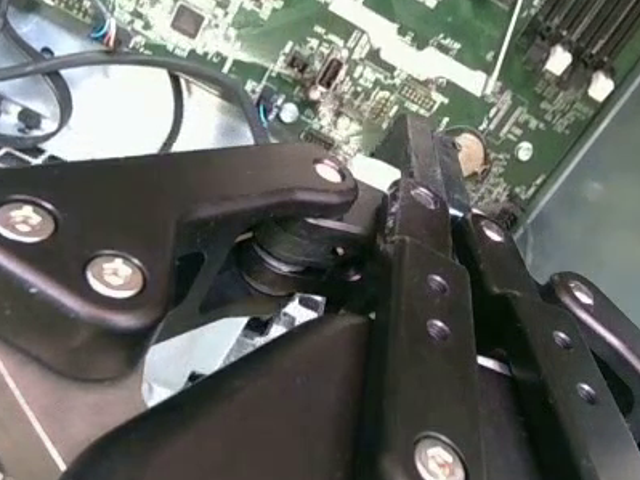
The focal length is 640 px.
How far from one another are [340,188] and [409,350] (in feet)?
0.142

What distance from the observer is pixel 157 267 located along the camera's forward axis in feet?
0.250

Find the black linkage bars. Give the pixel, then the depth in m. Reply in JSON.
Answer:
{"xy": [137, 233], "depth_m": 0.079}

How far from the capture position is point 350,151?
0.272m

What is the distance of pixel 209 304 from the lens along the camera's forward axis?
0.105 m

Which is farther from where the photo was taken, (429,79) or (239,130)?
(239,130)

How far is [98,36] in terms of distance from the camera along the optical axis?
9.29 inches

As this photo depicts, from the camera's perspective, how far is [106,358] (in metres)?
0.070

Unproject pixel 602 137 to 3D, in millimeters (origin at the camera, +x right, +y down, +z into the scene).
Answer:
(115, -42, 248)

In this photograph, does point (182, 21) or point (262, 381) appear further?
point (182, 21)

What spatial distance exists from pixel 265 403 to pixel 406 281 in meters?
0.029

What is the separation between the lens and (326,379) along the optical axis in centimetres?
7.7

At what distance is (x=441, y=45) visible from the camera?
246 millimetres

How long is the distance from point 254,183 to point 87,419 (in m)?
0.044

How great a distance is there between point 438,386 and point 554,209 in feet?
0.680

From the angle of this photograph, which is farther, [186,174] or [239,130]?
[239,130]

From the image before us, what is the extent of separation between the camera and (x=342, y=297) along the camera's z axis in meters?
0.117

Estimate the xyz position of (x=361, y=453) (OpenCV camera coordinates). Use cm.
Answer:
(0.4, 2.2, 6.7)
